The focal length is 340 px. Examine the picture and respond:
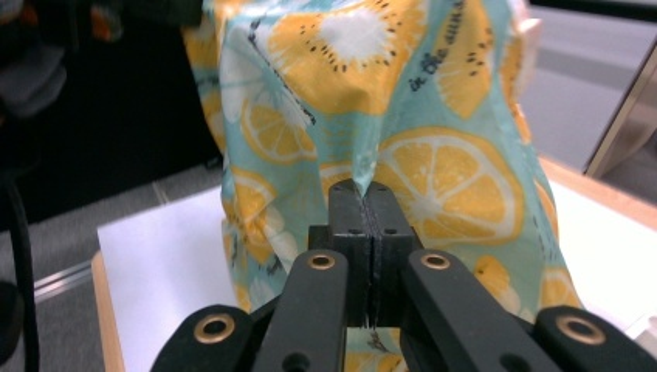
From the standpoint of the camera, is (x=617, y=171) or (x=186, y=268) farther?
(x=617, y=171)

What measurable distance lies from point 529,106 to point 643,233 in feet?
3.967

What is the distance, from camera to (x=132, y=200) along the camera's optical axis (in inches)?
52.47

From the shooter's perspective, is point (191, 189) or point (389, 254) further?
point (191, 189)

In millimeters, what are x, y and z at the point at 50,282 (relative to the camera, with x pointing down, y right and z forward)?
(330, -940, 1131)

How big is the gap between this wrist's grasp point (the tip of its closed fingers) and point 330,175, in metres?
0.021

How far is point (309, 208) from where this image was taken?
158 millimetres

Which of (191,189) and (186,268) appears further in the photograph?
(191,189)

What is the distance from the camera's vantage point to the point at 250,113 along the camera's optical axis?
156 mm

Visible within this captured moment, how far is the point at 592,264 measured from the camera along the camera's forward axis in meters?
0.326

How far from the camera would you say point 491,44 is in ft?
0.312

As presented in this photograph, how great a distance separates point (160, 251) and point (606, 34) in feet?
4.744

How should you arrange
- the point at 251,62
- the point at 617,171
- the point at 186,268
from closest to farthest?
1. the point at 251,62
2. the point at 186,268
3. the point at 617,171

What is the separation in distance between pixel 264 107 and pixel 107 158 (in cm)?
126.2

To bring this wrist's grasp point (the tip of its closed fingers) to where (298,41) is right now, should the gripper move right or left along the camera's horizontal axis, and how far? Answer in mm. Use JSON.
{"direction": "left", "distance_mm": 20}

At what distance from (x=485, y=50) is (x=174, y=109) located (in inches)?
50.86

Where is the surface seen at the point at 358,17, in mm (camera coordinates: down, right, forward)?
(-55, 10, 109)

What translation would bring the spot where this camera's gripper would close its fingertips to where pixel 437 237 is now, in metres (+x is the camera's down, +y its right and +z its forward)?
(0.013, 0.031, 0.011)

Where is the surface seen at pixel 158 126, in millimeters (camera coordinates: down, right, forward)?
(-214, -611, 1211)

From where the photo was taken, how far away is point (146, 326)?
289 millimetres

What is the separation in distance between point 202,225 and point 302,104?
0.998 feet

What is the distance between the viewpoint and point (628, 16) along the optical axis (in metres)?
0.825

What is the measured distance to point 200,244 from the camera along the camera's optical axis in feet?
1.190

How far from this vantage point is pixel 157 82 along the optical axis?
1.129 meters

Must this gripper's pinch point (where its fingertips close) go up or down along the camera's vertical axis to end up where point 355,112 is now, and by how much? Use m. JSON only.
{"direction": "up", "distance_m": 0.031}

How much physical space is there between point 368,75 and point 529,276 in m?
0.085

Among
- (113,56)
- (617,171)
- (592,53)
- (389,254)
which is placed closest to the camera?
(389,254)
